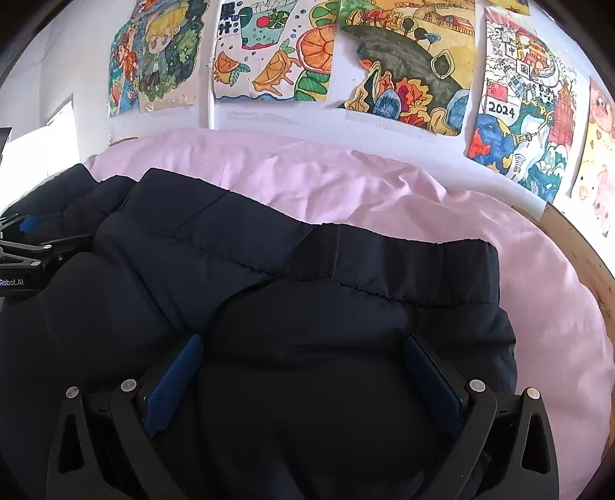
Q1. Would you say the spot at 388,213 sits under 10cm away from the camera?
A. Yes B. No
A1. B.

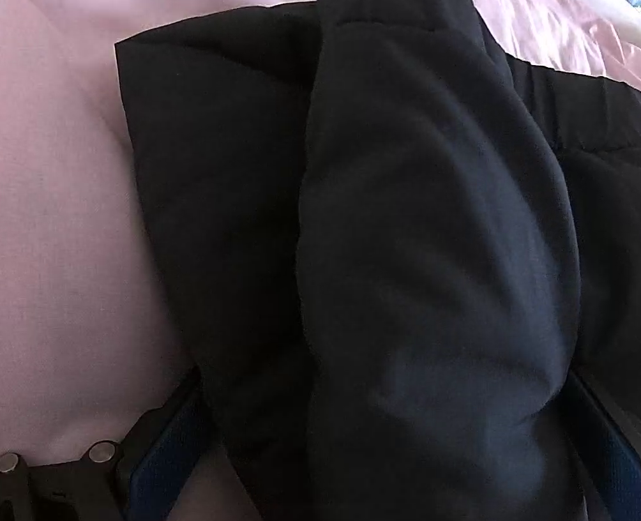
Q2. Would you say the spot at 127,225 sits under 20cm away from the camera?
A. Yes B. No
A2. A.

